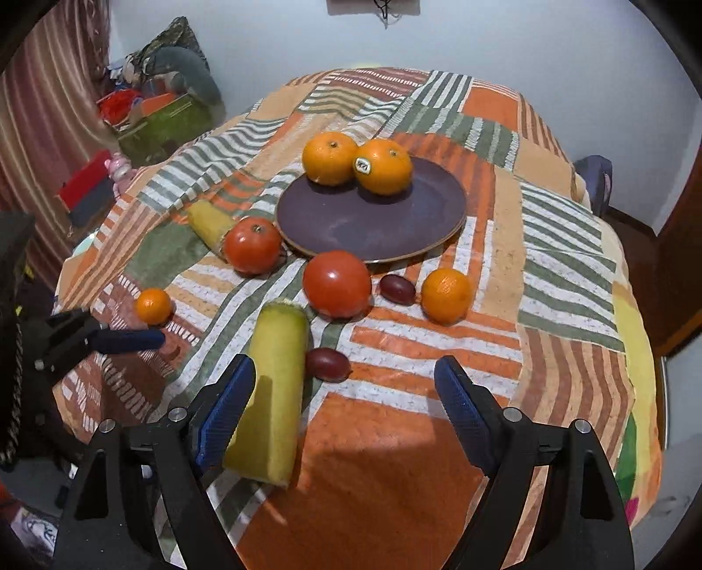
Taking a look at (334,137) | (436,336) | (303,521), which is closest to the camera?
(303,521)

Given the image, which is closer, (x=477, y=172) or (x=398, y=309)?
(x=398, y=309)

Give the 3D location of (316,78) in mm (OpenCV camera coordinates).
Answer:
(-59, -463, 456)

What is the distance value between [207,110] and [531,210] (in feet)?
5.720

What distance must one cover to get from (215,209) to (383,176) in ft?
0.593

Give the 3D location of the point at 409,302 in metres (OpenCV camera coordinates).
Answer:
(0.048, 0.008, 0.193)

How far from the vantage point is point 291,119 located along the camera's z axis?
1.376 feet

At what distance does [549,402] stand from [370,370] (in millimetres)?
122

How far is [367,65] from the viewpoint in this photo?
94.9cm

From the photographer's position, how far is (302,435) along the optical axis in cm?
13.7

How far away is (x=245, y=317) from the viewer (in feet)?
0.639

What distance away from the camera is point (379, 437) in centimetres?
13.2

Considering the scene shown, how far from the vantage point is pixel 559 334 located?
0.548 feet

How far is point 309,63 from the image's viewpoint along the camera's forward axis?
0.988m

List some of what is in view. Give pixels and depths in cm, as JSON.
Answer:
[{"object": "dark grape", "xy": [328, 364], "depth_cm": 15.8}, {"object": "purple plate", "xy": [373, 224], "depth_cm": 25.4}]

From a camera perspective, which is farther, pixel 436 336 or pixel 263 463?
pixel 436 336

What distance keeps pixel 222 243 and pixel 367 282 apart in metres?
0.143

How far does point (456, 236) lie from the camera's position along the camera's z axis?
227mm
